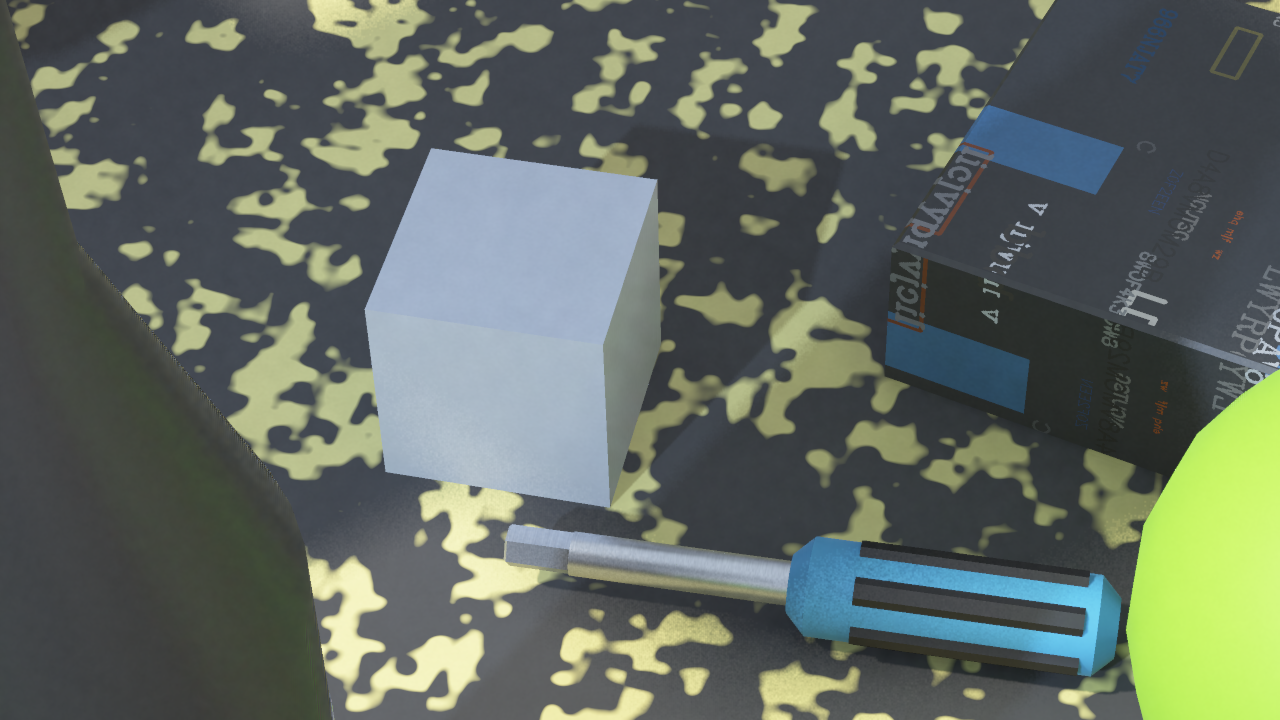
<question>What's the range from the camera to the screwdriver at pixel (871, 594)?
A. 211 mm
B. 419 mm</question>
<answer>B</answer>
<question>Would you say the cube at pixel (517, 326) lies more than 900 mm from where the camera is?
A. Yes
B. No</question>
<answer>B</answer>
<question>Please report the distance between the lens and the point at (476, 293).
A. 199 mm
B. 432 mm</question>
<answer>B</answer>
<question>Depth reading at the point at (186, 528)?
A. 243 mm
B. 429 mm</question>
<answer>A</answer>
